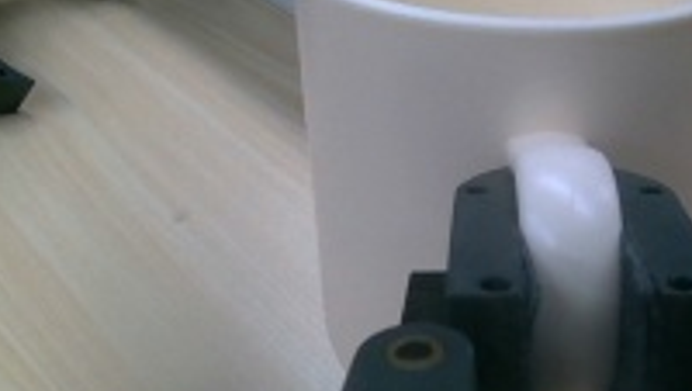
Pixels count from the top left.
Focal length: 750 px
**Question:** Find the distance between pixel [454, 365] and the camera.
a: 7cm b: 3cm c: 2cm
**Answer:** a

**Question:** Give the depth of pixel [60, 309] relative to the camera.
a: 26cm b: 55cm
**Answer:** a

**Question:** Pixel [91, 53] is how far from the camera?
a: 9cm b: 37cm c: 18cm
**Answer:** b

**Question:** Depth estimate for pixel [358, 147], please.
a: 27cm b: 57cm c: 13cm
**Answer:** c

